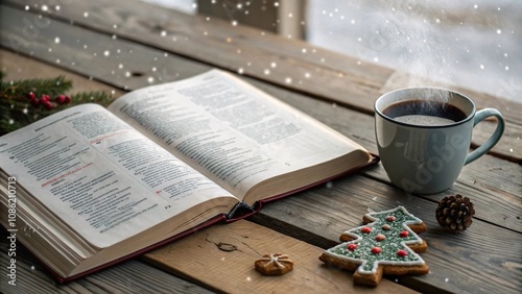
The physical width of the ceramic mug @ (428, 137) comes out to nine centimetres.
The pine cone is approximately three centimetres in width.
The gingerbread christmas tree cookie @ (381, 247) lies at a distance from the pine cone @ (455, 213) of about seven centimetres.
